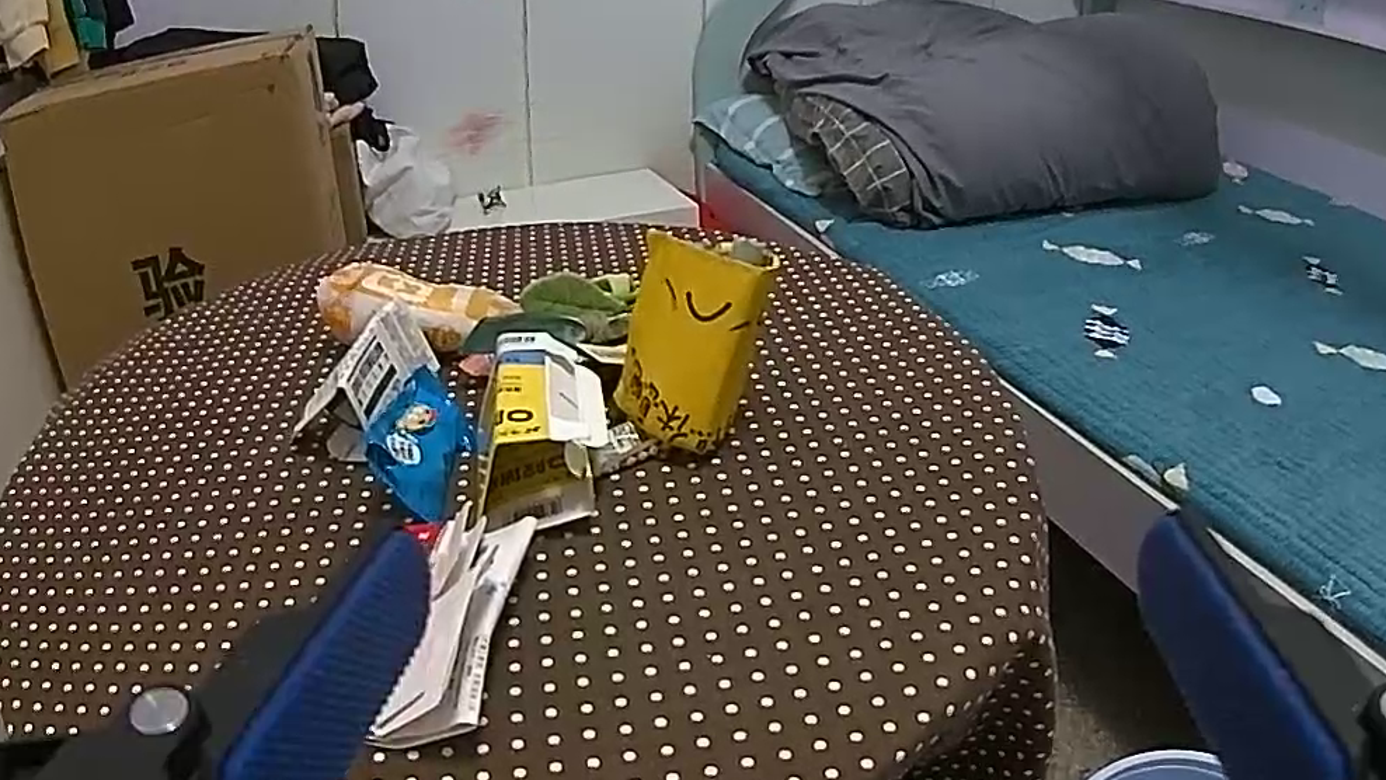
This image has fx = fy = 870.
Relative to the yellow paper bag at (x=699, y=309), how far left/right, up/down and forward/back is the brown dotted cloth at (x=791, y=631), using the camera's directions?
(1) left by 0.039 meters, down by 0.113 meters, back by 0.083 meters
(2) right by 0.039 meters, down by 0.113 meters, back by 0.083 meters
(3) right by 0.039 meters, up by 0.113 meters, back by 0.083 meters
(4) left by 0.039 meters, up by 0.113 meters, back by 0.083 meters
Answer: 2
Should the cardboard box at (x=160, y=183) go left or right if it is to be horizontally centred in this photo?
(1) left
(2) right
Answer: 2
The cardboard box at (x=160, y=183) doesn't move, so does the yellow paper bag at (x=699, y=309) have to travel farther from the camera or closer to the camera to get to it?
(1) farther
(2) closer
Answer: 1
